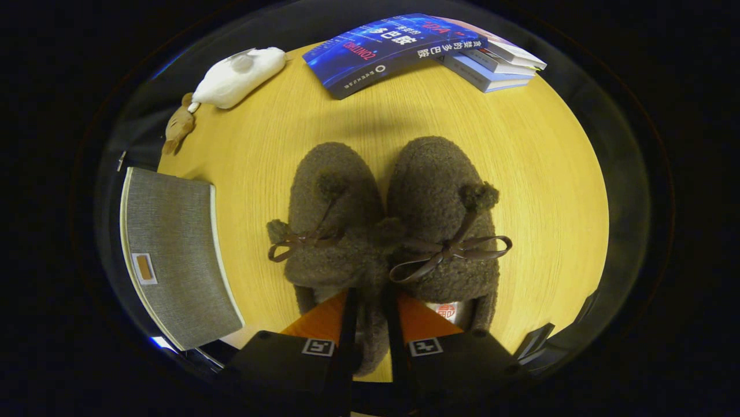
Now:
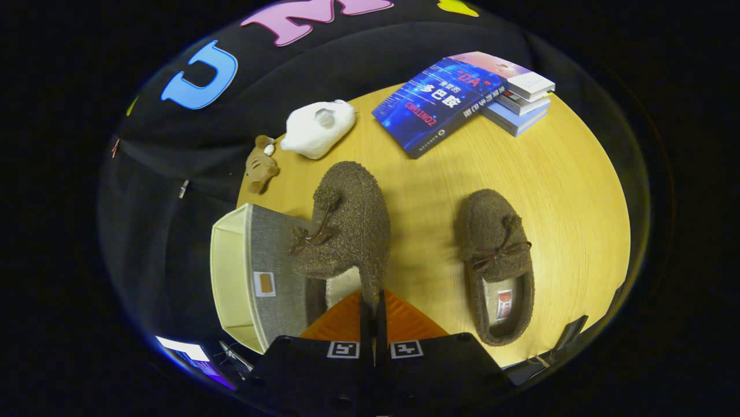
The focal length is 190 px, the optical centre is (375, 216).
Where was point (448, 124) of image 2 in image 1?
[392, 59]
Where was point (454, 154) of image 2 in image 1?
[394, 98]
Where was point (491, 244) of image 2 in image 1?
[435, 231]
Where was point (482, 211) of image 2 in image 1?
[426, 168]
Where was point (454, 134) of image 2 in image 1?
[400, 76]
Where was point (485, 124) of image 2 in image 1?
[446, 73]
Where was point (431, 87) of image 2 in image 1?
[384, 29]
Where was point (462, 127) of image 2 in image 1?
[412, 71]
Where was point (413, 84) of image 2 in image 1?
[363, 28]
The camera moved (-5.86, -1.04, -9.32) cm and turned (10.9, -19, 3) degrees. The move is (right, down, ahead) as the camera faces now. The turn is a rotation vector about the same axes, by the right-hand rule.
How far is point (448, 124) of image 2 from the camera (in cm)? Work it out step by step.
Same point in image 1: (392, 59)
Lens distortion: too large to triangulate
Depth ≈ 27.0 cm
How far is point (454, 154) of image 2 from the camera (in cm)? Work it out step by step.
Same point in image 1: (394, 98)
Lens distortion: too large to triangulate
Depth ≈ 30.1 cm
